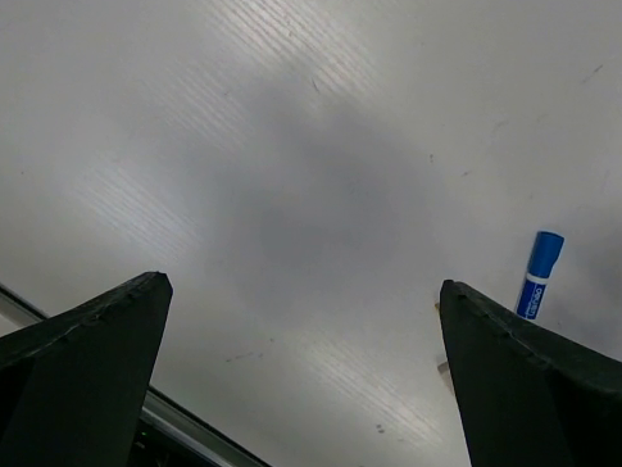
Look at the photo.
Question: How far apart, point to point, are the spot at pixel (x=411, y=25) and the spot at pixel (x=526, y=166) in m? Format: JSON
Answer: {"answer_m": 0.123}

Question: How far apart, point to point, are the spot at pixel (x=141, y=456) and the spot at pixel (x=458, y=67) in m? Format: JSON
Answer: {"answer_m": 0.353}

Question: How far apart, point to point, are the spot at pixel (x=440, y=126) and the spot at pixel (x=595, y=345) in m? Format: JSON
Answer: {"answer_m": 0.215}

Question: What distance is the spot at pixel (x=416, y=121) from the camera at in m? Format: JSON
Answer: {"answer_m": 0.328}

